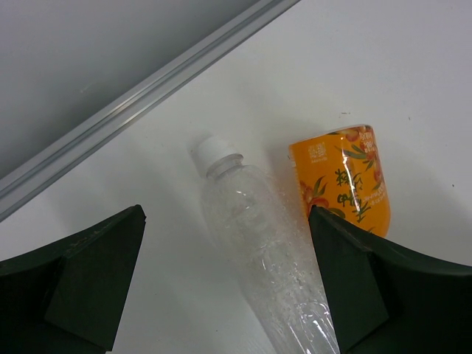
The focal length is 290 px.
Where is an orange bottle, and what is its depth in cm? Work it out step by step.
Location: (347, 185)
Edge pixels: (300, 197), (383, 178)
Span in pixels = √((383 - 300)² + (197 - 178)²) = 85 px
True span ≈ 5.9 cm
Depth = focal length · true span / span in pixels = 290 · 5.9 / 85 = 20.1 cm
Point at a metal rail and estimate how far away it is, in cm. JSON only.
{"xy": [141, 97], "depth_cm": 29.7}
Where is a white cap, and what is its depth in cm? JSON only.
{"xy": [213, 153], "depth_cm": 21.9}
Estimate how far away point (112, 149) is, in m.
0.264
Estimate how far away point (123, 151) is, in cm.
26.4
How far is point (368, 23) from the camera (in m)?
0.310
